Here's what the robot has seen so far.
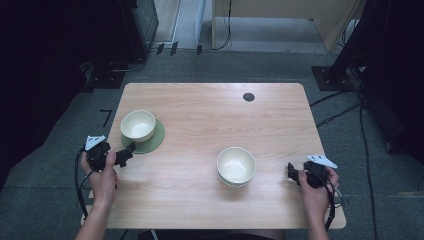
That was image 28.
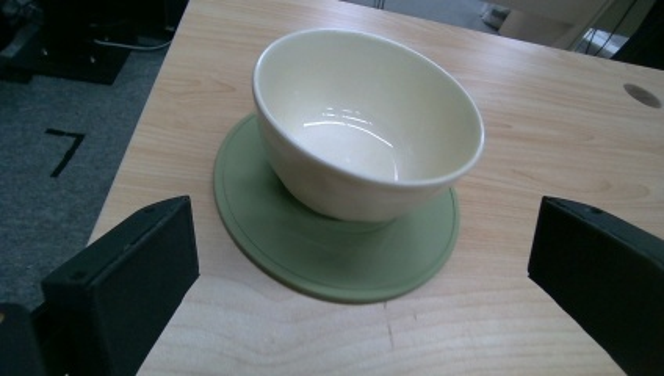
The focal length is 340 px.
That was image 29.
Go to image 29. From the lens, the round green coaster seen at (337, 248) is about 18.6cm away.
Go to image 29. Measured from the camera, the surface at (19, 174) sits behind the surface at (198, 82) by 58.1cm.
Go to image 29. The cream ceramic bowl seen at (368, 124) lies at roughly 22.8cm from the camera.
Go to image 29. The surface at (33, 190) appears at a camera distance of 81.6cm.
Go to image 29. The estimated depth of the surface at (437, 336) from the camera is 17.3cm.
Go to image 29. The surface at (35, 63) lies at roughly 101.8cm from the camera.
